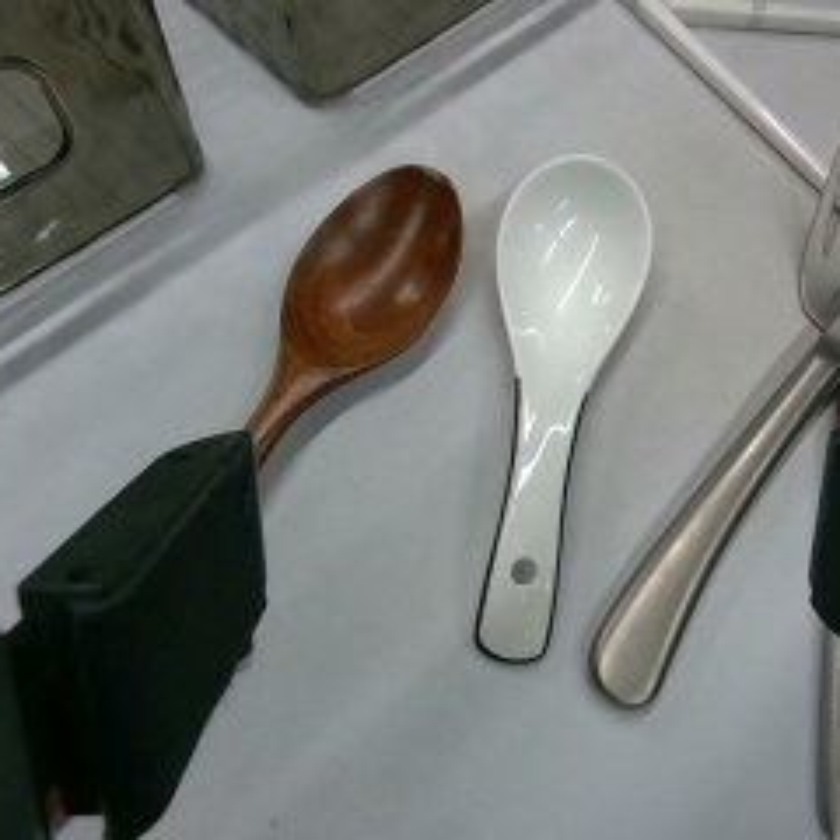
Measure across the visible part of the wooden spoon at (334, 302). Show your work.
Actual size ≈ 3.7 cm
Opposite edges: (296, 264), (390, 358)
Apparent size = √((390 − 296)² + (358 − 264)²) = 133 px
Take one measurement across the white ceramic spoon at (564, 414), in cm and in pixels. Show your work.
Actual size ≈ 12.1 cm
Opposite edges: (554, 603), (579, 155)
Apparent size = √((579 − 554)² + (603 − 155)²) = 449 px
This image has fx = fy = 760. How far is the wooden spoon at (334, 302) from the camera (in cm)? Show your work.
Distance = focal length × actual size / apparent size = 760 × 3.7 / 133 = 21.1 cm
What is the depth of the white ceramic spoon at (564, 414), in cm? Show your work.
Distance = focal length × actual size / apparent size = 760 × 12.1 / 449 = 20.5 cm
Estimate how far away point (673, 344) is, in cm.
21.5
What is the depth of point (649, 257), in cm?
20.8
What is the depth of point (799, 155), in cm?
24.7
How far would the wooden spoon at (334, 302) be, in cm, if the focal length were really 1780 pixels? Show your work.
Distance = focal length × actual size / apparent size = 1780 × 3.7 / 133 = 49.5 cm
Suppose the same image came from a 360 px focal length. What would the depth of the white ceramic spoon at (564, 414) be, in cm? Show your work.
Distance = focal length × actual size / apparent size = 360 × 12.1 / 449 = 9.7 cm
